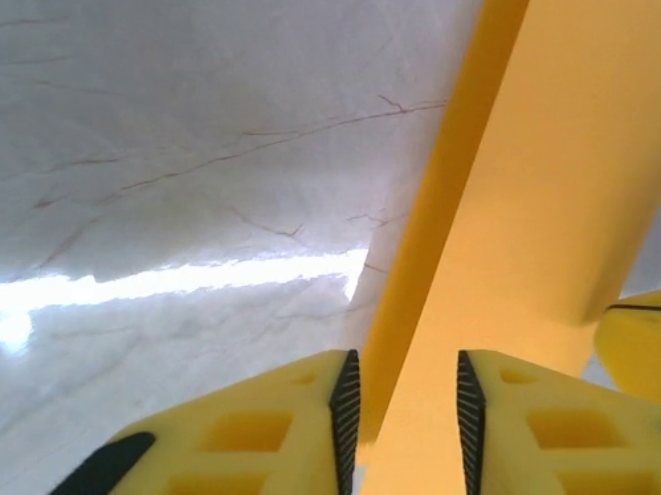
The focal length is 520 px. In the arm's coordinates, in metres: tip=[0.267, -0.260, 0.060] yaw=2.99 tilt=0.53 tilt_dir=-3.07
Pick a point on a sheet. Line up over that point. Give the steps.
Sheet: pixel (610, 125)
Spot straight below the gripper: (317, 268)
Offset right in the image ≈ 0.093 m
Offset up in the image ≈ 0.026 m
Image right, in the arm's axes = (cos(yaw), sin(yaw)) = (cos(2.99), sin(2.99)) = (-0.989, 0.151)
Image up, in the arm's axes = (-sin(yaw), cos(yaw)) = (-0.151, -0.989)
Move = offset right × image right + offset up × image up = 0.093 × (-0.989, 0.151) + 0.026 × (-0.151, -0.989) = (-0.096, -0.012) m
Goal = tip + move = (0.267, -0.260) + (-0.096, -0.012) = (0.171, -0.272) m
Distance to move = √((-0.096)² + (-0.012)²) = 0.097 m
Lined up already (within 0.02 m)? 0.097 ≥ 0.02, so no
